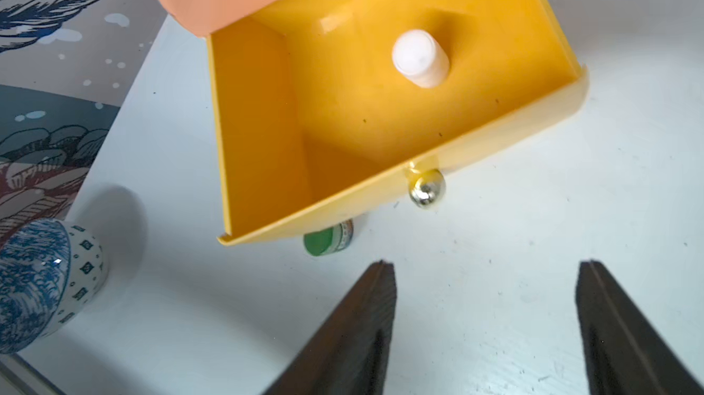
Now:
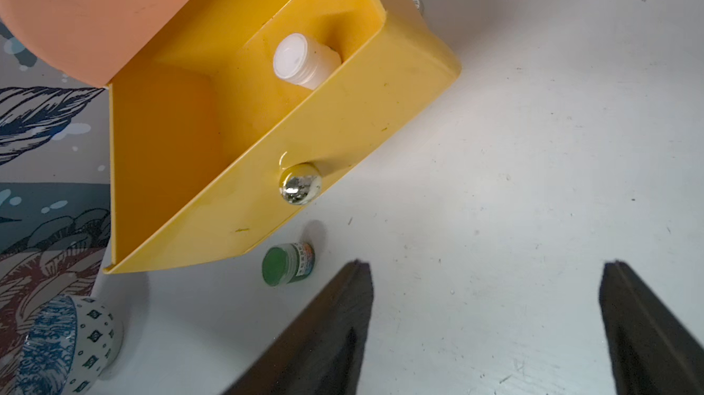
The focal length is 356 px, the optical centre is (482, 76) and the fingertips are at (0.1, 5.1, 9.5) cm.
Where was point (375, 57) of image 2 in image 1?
[553, 103]
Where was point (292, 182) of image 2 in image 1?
[424, 187]
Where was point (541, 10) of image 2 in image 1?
[620, 47]
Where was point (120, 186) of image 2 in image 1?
[226, 154]
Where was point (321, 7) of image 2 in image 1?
out of view
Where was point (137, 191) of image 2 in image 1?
[239, 160]
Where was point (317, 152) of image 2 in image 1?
[444, 161]
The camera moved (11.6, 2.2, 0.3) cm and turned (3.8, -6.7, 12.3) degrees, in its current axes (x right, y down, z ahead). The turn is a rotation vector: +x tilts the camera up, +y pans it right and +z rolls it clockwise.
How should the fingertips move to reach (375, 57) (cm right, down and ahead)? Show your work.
Match in image 1: (553, 103)
Lens distortion: small
Corrected for the turn = (553, 103) rotated by (-3.8, 6.7, -12.3) degrees = (605, 107)
Shift in x = 605 - 375 = 230 px
Pixels from centre = 605 - 482 = 123 px
Depth = (focal length * move right - pixels from centre * move ahead) / shift = (356 * 11.6 - 123 * 0.3) / 230 = (4129.6 - 36.9) / 230 = 4092.7 / 230 = 17.8 cm
Right of the camera = (x - centre x) * depth / focal length = (375 - 482) * 17.8 / 356 = -5.4 cm
Down from the camera = (y - centre y) * depth / focal length = (57 - 76) * 17.8 / 356 = -0.9 cm
Offset = (right, down, depth) - fingertips = (-5.4, -0.9, 17.8) - (0.1, 5.1, 9.5) = (-5.5, -6.0, 8.3) cm
Between the fingers? no
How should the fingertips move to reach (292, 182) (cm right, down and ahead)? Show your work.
Match in image 1: (424, 187)
Lens distortion: small
Corrected for the turn = (424, 187) rotated by (-3.8, 6.7, -12.3) degrees = (493, 218)
Shift in x = 493 - 292 = 201 px
Pixels from centre = 493 - 482 = 11 px
Depth = (focal length * move right - pixels from centre * move ahead) / shift = (356 * 11.6 - 11 * 0.3) / 201 = (4129.6 - 3.3) / 201 = 4126.3 / 201 = 20.5 cm
Right of the camera ≈ -11.0 cm
Down from the camera ≈ 5.7 cm
Offset = (right, down, depth) - fingertips = (-11.0, 5.7, 20.5) - (0.1, 5.1, 9.5) = (-11.1, 0.6, 11.0) cm
Between the fingers? no
